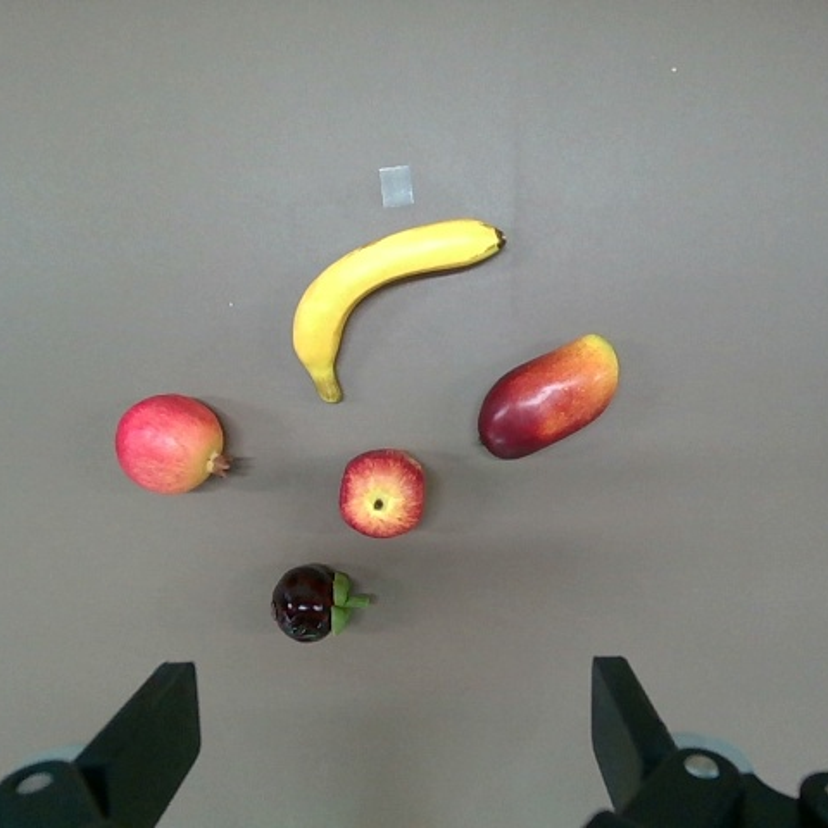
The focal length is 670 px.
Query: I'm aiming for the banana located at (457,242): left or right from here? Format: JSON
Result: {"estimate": "right"}
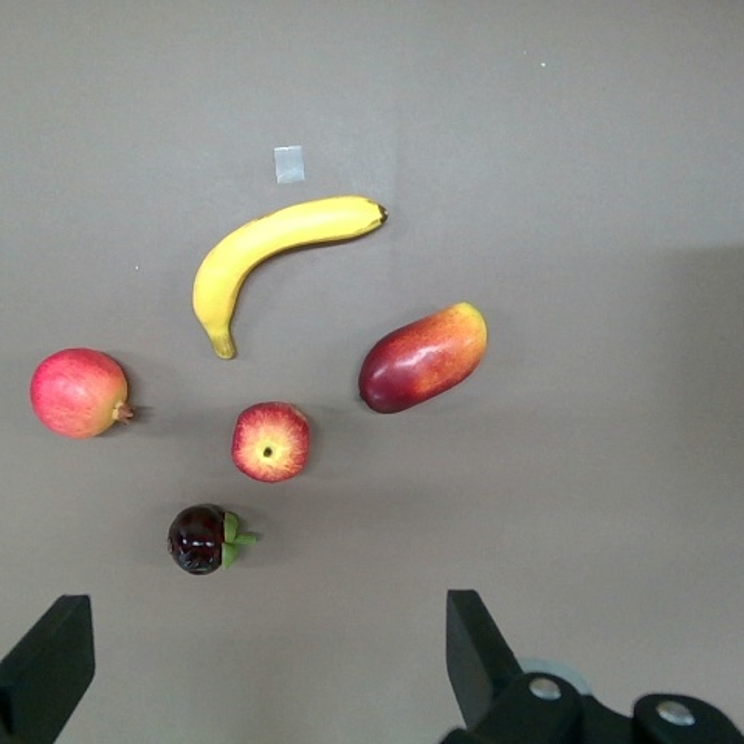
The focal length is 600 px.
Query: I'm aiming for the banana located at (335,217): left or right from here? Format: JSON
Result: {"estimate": "right"}
